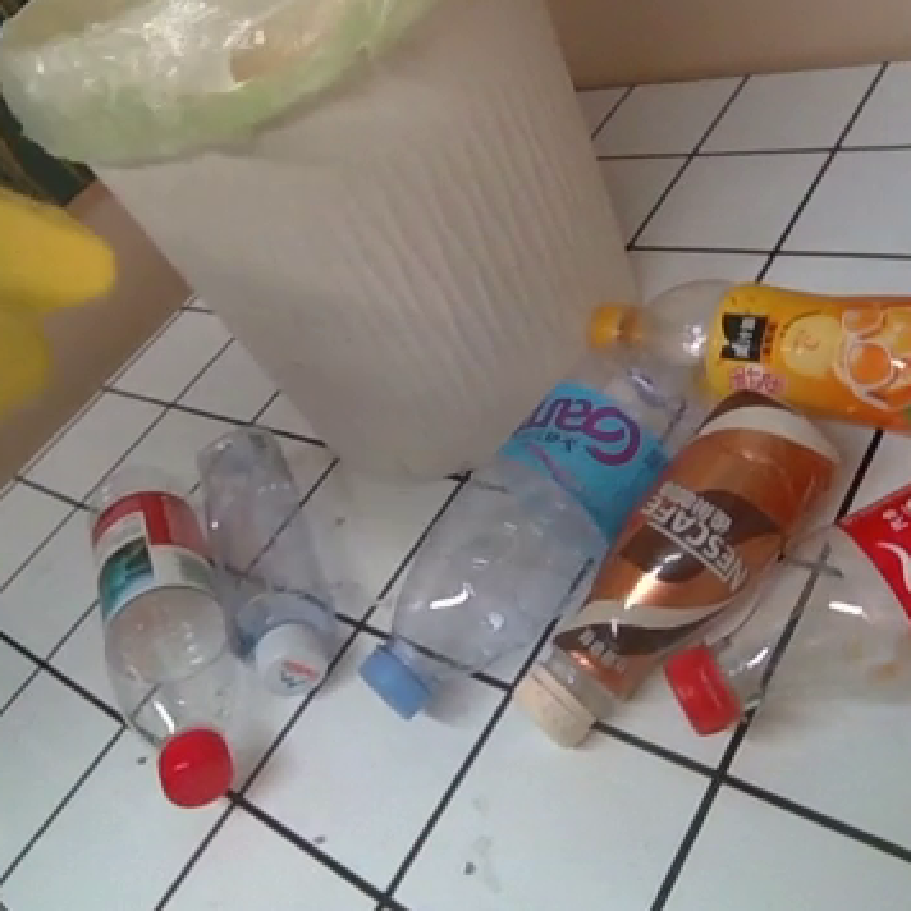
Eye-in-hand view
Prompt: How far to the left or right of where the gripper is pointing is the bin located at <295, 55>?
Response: 49mm to the left

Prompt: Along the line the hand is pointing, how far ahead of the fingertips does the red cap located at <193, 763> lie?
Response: about 247mm

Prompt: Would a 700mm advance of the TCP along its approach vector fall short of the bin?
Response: no

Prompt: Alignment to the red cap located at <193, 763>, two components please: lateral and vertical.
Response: 98mm to the left, 282mm down

